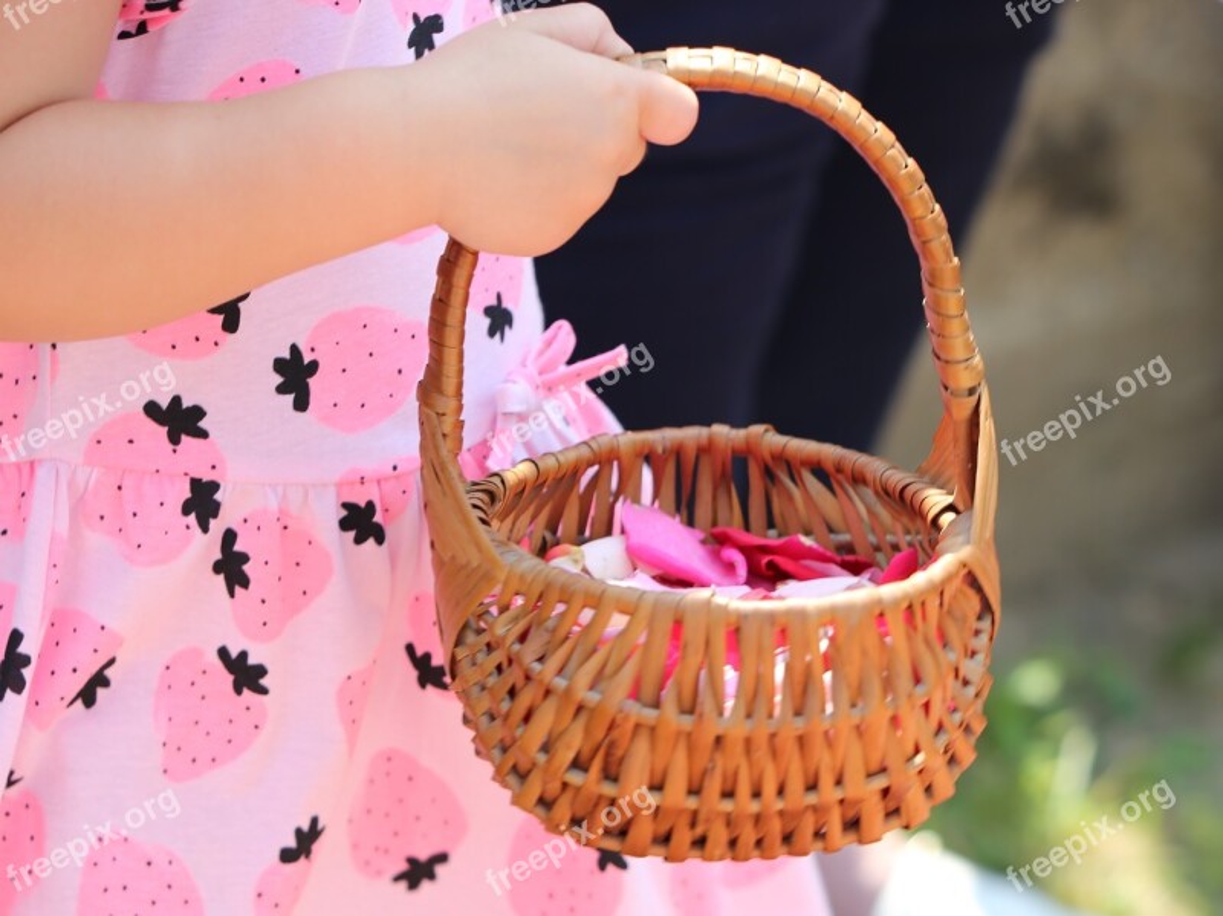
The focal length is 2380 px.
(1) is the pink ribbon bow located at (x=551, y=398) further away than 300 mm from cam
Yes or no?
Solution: yes
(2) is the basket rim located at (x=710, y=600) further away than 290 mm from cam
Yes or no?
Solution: yes
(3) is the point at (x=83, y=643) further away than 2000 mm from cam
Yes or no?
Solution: no
